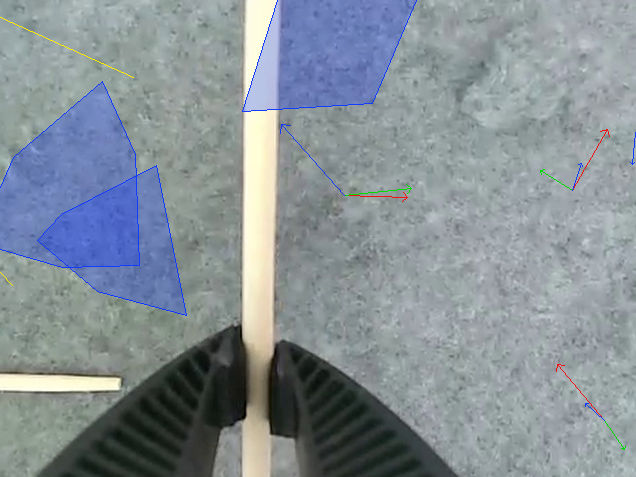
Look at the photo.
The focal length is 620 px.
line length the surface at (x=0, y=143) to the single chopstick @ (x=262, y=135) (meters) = 0.14
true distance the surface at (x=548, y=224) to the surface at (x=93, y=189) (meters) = 0.17
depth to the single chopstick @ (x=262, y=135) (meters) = 0.12
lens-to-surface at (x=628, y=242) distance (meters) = 0.25
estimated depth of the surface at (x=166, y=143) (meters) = 0.23
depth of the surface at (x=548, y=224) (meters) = 0.24
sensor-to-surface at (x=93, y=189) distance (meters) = 0.22
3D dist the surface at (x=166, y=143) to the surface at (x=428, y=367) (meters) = 0.13
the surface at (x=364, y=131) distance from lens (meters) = 0.24
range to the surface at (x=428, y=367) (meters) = 0.23
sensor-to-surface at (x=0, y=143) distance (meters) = 0.22
